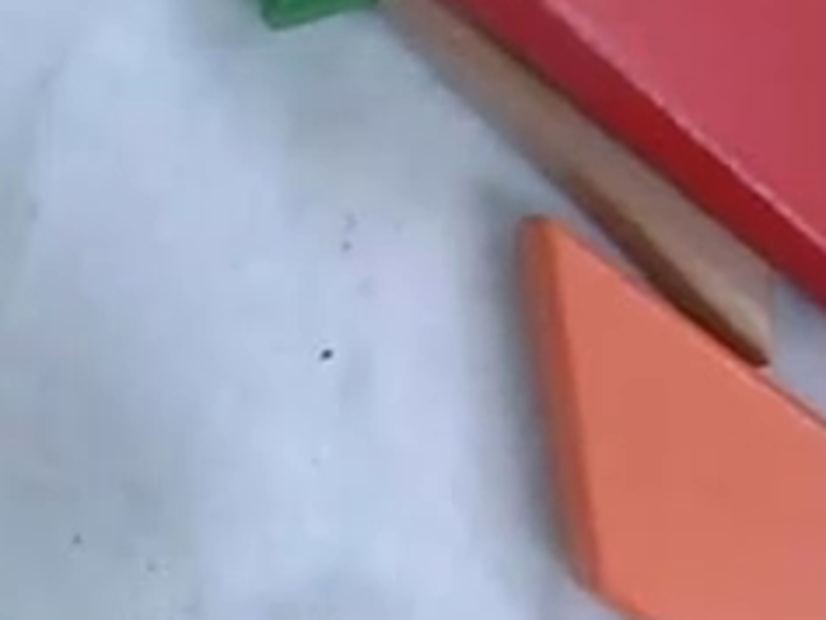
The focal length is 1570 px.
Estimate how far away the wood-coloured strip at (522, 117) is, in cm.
14.3
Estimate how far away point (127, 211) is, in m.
0.15
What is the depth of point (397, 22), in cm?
14.3
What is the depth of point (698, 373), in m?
0.14
